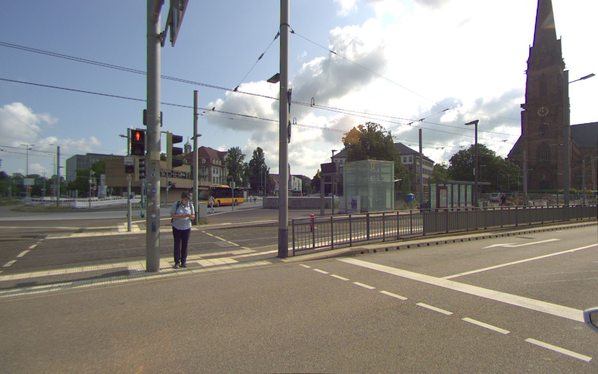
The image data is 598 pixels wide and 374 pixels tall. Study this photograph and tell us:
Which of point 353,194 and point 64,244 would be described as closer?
point 64,244

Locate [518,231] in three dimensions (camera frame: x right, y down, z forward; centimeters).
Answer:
(990, 184, 1400)

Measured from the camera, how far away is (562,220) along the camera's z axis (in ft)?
59.0

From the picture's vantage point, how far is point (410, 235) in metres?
11.0

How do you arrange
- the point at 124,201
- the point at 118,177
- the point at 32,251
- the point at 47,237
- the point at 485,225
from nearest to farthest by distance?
the point at 32,251, the point at 47,237, the point at 485,225, the point at 124,201, the point at 118,177

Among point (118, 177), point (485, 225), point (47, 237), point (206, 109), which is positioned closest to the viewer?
point (206, 109)

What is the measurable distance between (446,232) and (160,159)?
1336 cm

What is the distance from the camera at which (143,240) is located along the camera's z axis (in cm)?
1112

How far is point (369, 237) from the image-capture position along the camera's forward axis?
429 inches

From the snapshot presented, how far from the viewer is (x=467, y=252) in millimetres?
8707

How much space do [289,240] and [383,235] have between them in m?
3.52

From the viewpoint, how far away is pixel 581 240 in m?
11.0

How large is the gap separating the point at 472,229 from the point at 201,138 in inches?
448

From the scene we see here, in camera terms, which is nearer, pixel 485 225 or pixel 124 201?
pixel 485 225

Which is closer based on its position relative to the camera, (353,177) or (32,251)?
(32,251)

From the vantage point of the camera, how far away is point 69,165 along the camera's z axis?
37.3 metres

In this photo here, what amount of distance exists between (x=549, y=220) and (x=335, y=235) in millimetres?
13381

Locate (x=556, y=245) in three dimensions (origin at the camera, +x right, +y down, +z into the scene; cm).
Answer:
(826, 175, 994)

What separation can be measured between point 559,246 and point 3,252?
16.7 meters

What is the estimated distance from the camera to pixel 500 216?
47.3 feet

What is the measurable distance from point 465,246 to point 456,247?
0.82ft

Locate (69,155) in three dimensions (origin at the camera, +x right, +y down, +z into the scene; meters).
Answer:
(-28.11, -3.95, 37.23)

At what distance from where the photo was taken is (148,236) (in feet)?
40.2
